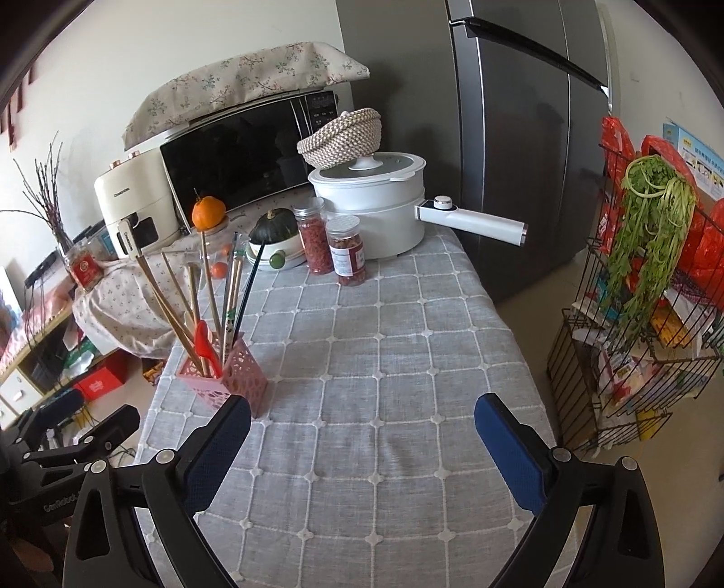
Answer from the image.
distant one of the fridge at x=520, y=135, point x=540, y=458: the fridge at x=520, y=135
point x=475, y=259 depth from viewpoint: 637 millimeters
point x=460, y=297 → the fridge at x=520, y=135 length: 429 millimeters
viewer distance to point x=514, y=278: 775 millimeters
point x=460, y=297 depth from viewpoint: 442 millimeters
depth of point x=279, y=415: 335 millimeters
